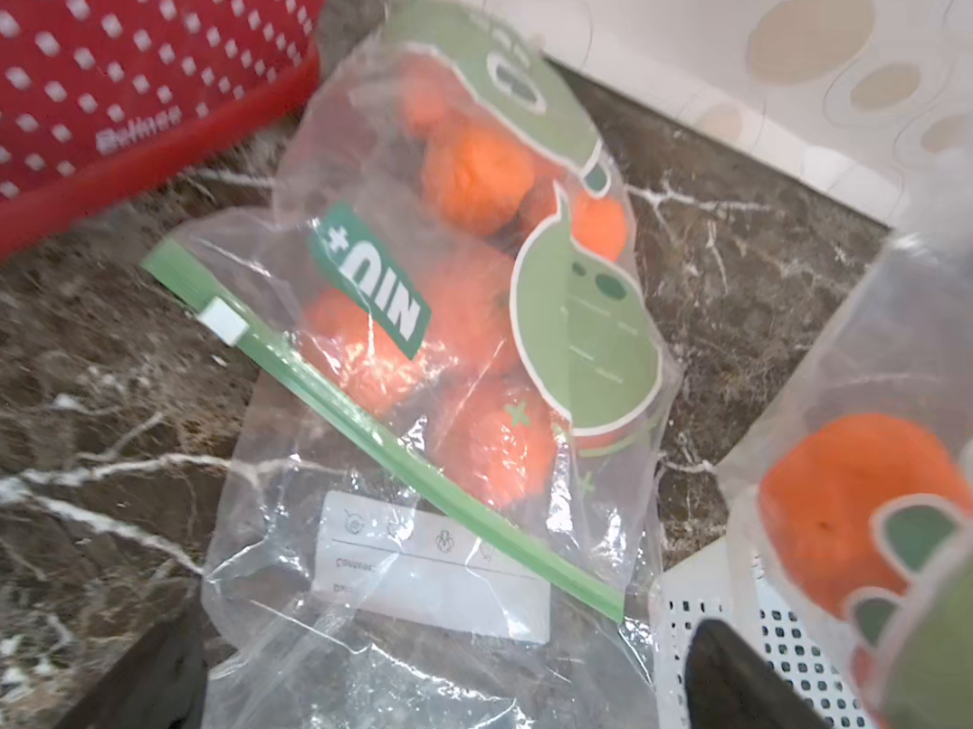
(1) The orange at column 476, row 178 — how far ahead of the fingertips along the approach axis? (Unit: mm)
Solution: 229 millimeters ahead.
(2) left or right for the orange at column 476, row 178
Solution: Should be right.
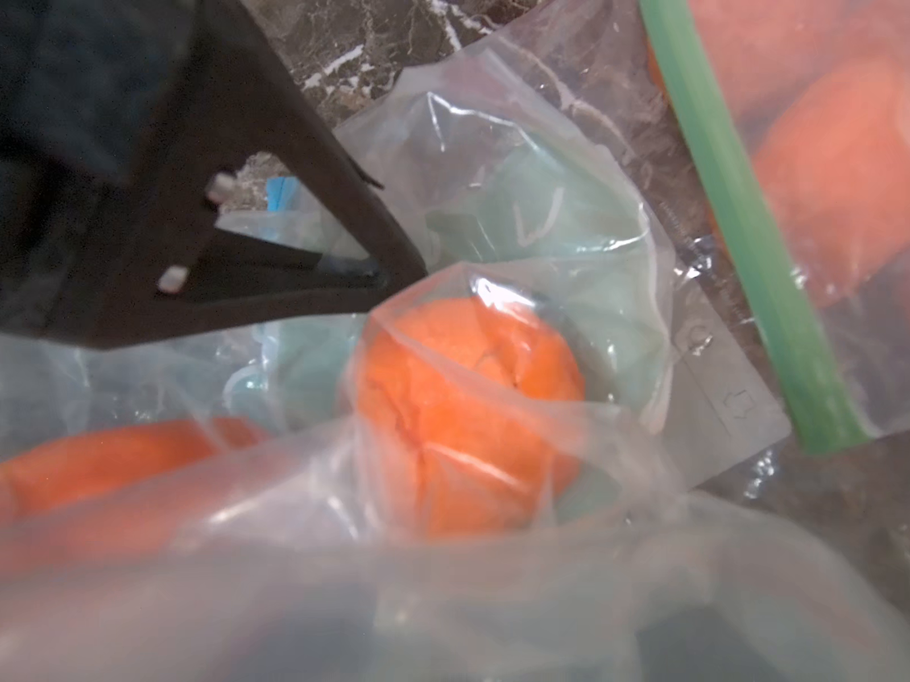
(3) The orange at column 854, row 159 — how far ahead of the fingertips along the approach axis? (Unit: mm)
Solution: 40 millimeters ahead.
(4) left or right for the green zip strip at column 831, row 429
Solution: Should be right.
